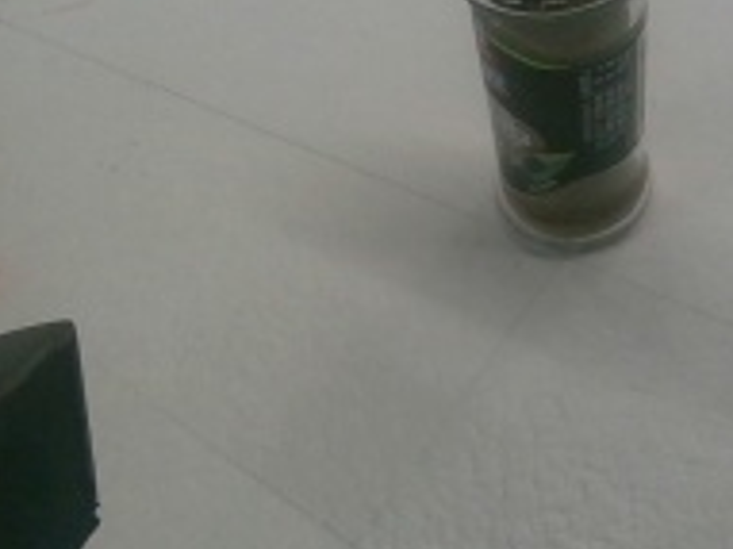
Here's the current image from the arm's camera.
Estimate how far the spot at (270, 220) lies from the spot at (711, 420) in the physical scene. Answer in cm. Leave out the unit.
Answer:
13.7
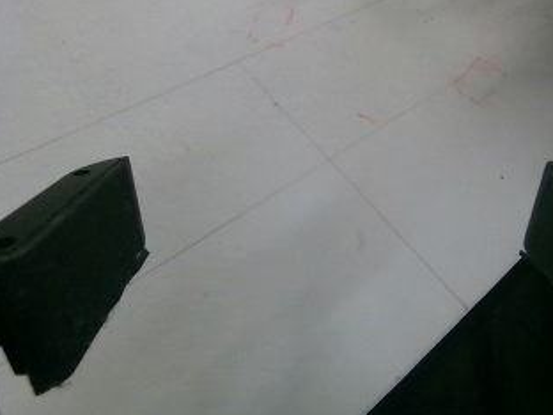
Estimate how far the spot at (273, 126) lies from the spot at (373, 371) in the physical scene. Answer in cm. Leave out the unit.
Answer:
14.2
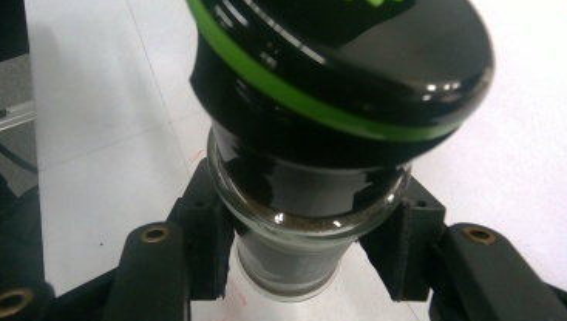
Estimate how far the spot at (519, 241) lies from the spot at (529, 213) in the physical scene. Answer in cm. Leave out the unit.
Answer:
2.2
